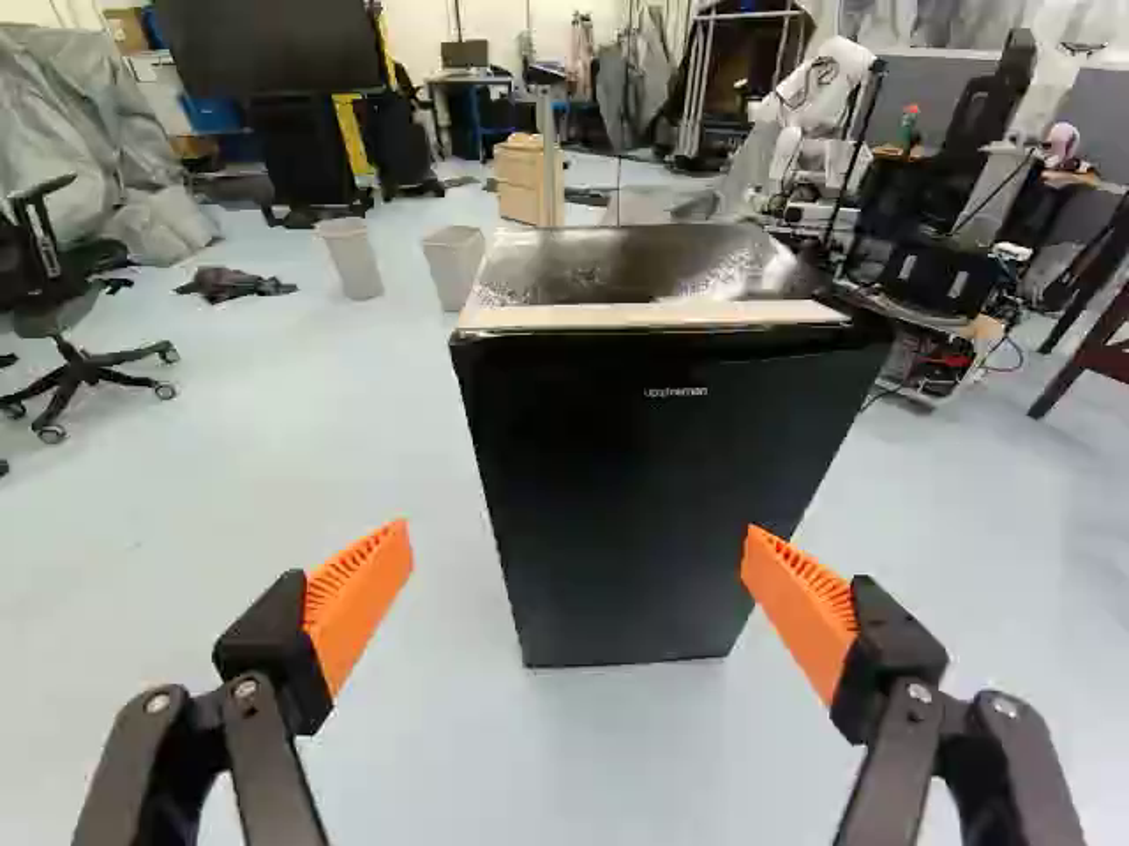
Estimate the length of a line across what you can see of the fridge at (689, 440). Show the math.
Actual size ≈ 46.0 cm
Endpoints: (474, 453), (847, 431)
Size in the image = √((847 - 474)² + (453 - 431)²) = 374 px
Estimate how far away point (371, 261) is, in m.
2.344
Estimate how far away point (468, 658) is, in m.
0.942
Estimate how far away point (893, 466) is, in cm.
142.0
